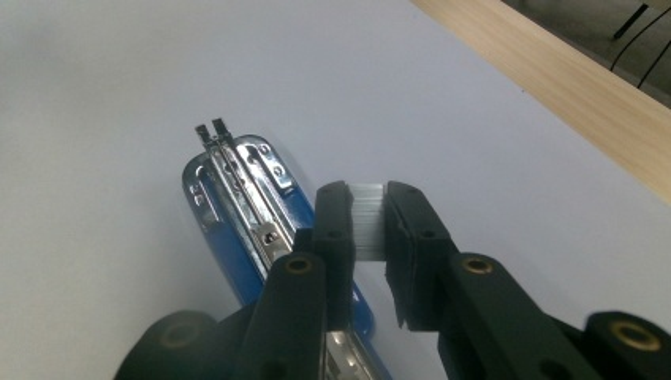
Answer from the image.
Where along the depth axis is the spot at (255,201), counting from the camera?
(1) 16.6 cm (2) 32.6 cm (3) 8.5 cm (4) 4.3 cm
(1)

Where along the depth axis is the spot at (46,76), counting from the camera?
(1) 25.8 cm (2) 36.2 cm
(1)

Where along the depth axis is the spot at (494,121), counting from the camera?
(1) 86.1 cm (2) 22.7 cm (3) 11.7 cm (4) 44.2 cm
(2)

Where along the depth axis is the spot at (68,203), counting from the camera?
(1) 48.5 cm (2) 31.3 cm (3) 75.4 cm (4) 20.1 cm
(4)

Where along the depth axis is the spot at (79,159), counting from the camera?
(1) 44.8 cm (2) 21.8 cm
(2)

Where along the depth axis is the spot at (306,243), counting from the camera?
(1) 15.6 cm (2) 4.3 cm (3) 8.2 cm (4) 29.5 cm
(3)

